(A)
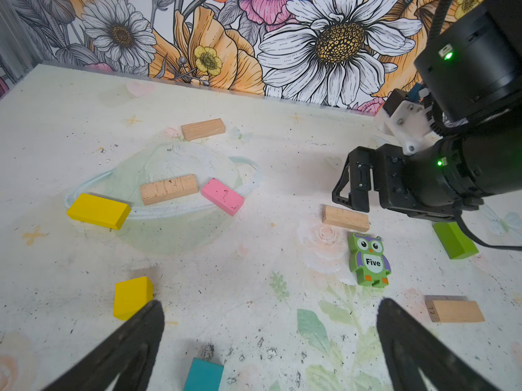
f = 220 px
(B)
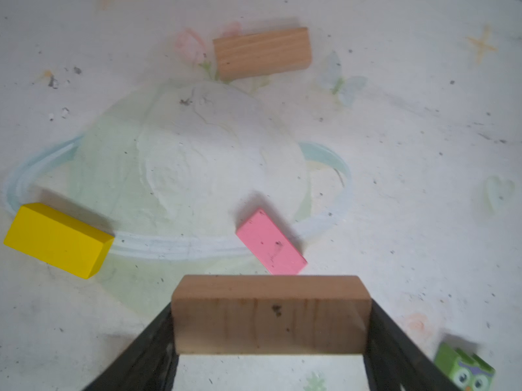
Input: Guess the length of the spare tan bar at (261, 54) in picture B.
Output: My estimate is 76 mm.
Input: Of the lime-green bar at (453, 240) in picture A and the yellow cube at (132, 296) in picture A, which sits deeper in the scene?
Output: The lime-green bar is deeper.
